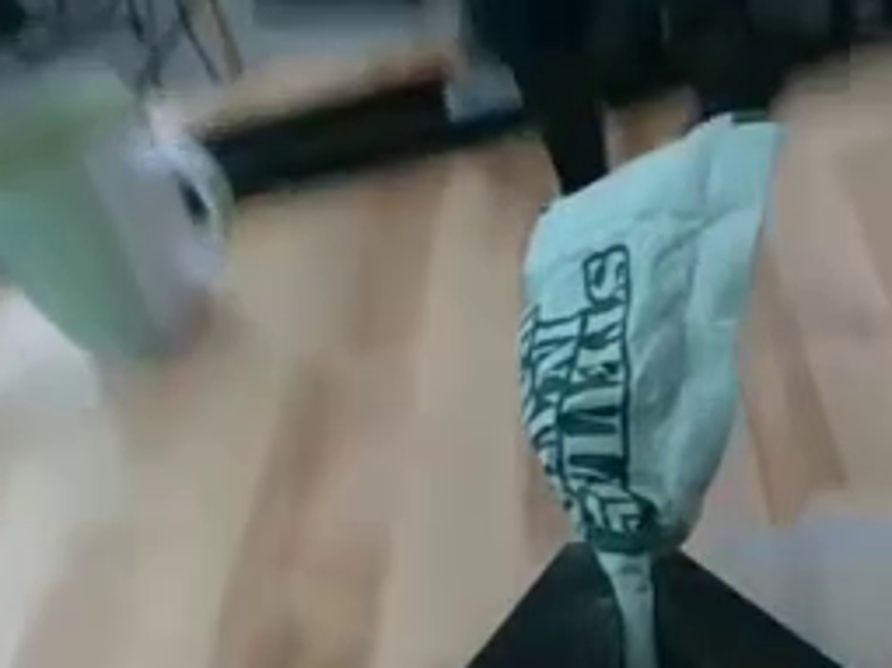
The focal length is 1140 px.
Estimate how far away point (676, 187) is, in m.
0.102
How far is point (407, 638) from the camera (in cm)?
33.7
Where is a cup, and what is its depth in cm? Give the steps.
Location: (82, 180)
Endpoints: (24, 291), (176, 127)
Size in the image = sqrt((176 - 24)**2 + (291 - 127)**2) = 224 px
Actual size ~ 9.3 cm
Depth = focal length * actual size / size in the image = 1140 * 9.3 / 224 = 47.3 cm
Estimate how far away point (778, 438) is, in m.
0.357
